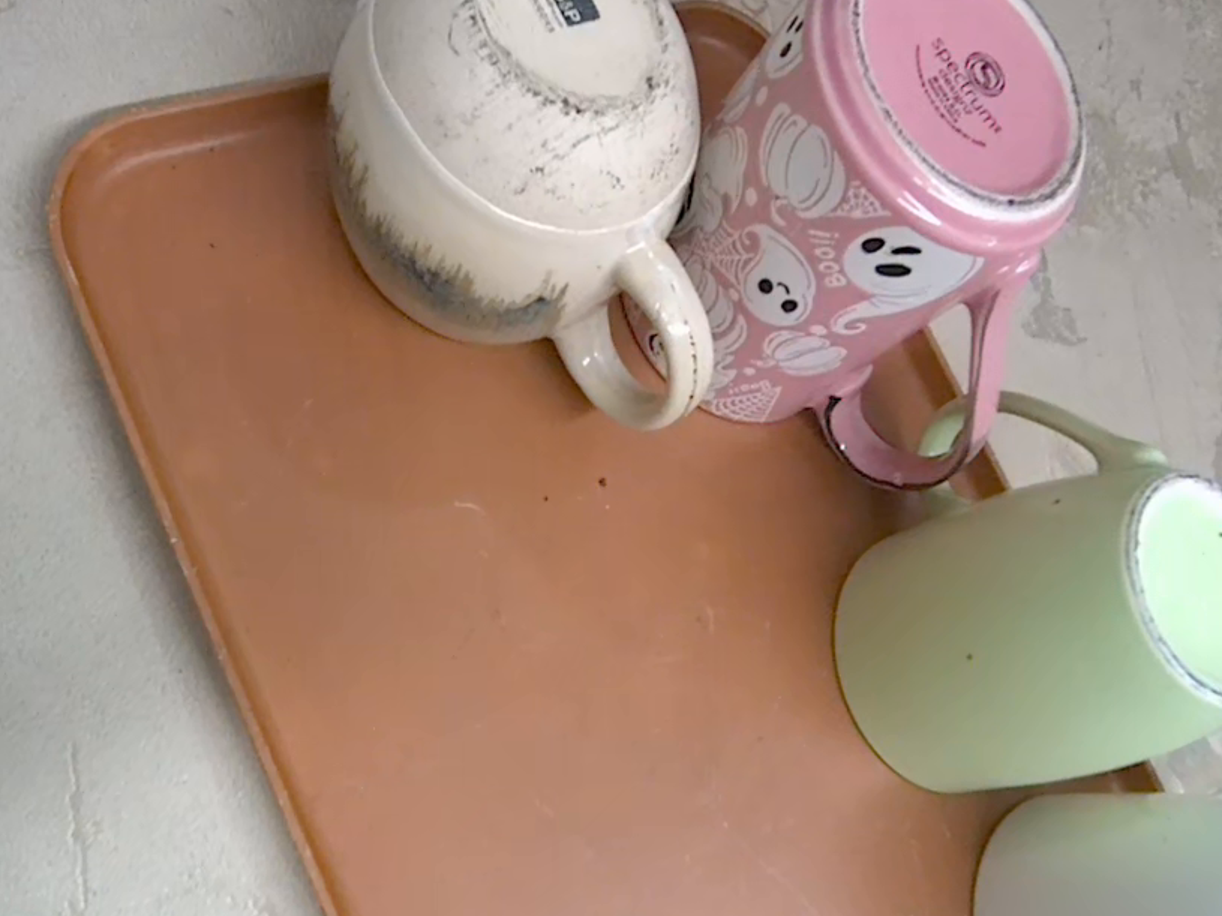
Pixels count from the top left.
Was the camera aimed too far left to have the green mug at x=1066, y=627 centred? yes
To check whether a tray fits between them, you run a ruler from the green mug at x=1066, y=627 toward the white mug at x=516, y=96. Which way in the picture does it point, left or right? left
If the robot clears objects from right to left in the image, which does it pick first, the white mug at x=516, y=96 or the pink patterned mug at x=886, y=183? the pink patterned mug
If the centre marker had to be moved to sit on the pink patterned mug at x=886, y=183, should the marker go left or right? right
